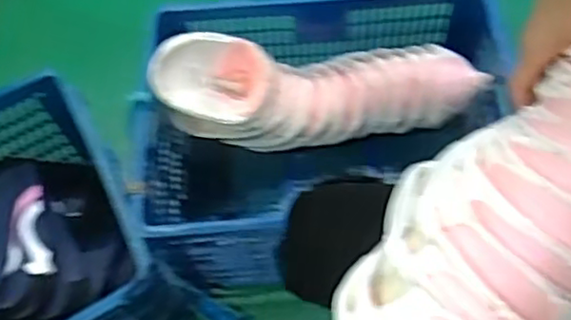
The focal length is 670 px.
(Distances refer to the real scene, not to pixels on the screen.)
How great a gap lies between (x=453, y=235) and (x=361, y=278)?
0.08 meters

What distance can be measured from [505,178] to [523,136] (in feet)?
0.15

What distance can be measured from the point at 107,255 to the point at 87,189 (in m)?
0.13

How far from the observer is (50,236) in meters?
1.13

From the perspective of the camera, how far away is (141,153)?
1.07 m

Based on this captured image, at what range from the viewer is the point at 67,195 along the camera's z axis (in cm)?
120.4

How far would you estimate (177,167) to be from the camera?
1.24 m

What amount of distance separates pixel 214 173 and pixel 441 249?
0.84 metres

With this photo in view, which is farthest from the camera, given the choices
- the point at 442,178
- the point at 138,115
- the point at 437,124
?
the point at 437,124

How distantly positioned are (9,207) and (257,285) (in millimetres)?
431

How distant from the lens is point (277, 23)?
3.776ft

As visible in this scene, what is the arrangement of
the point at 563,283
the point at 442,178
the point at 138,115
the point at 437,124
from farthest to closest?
the point at 437,124 > the point at 138,115 > the point at 442,178 > the point at 563,283

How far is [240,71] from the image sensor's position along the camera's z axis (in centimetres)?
118.9

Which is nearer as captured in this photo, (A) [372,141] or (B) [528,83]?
(B) [528,83]

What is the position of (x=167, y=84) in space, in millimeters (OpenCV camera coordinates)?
(-188, -123, 1072)

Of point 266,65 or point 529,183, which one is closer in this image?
point 529,183

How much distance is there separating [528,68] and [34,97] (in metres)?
0.81

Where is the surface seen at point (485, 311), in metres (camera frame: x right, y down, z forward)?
(0.128, 0.096, 0.434)

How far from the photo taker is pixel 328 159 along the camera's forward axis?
1259mm

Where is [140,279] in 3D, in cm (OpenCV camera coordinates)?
(-19.6, 15.9, 93.5)

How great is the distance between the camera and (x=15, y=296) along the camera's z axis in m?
1.06

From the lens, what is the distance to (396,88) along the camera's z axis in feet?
3.75
